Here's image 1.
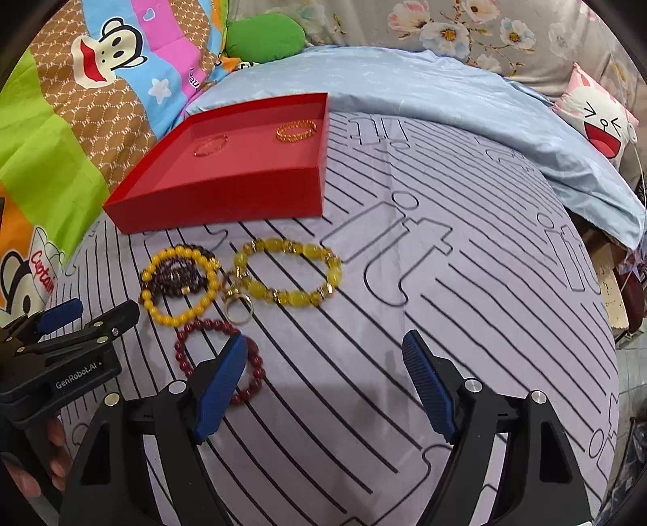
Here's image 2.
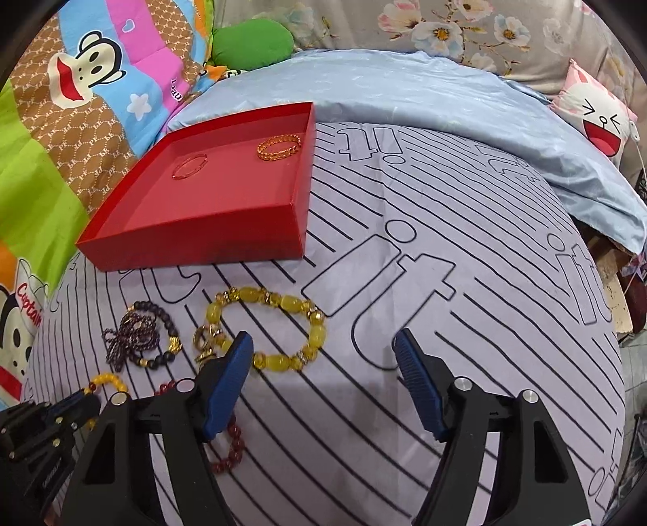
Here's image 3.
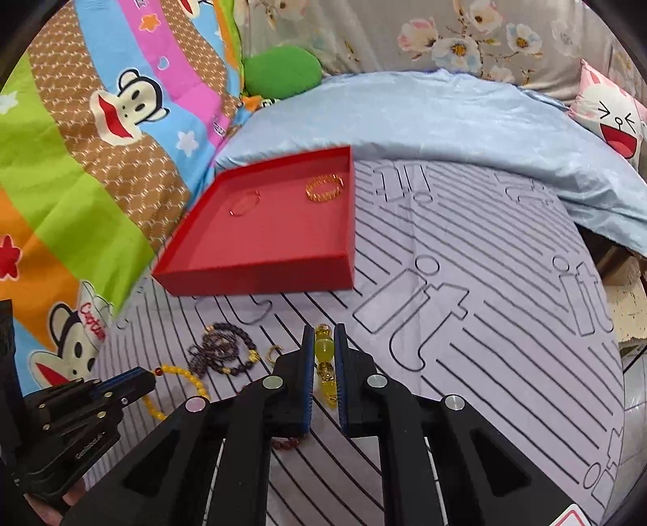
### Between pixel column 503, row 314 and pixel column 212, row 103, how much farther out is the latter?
The distance from the camera to pixel column 212, row 103 minus the distance to pixel column 503, row 314 comes out to 304 millimeters.

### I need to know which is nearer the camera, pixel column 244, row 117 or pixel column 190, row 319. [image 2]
Of the two, pixel column 244, row 117 and pixel column 190, row 319, the one nearest the camera is pixel column 190, row 319.

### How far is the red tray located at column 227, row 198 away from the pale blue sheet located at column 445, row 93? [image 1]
A string stretched from the red tray located at column 227, row 198 to the pale blue sheet located at column 445, row 93 would measure 480 millimeters.

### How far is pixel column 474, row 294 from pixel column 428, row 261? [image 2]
The Euclidean distance from pixel column 474, row 294 to pixel column 428, row 261 measures 43 millimeters.

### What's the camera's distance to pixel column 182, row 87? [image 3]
In camera coordinates, pixel column 182, row 87 has a depth of 424 millimeters.

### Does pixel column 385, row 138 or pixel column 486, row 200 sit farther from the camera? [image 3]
Of pixel column 385, row 138 and pixel column 486, row 200, the more remote from the camera is pixel column 385, row 138.

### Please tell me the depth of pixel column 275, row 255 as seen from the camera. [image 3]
From where the picture was taken, pixel column 275, row 255 is about 298 millimeters away.

